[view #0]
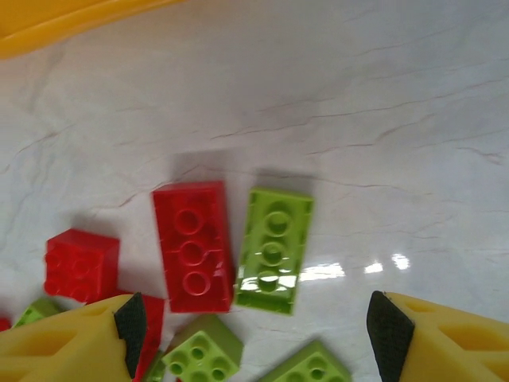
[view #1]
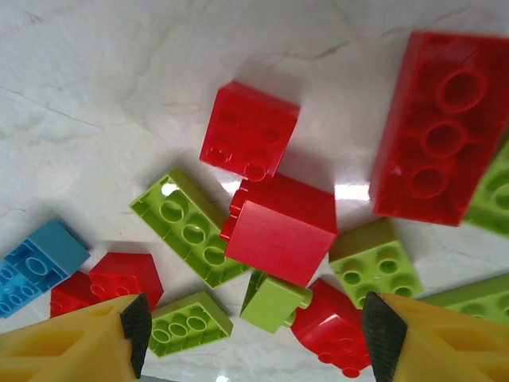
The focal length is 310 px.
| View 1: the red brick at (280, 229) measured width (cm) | 4 |
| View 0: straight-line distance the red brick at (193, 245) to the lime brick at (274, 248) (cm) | 4 |
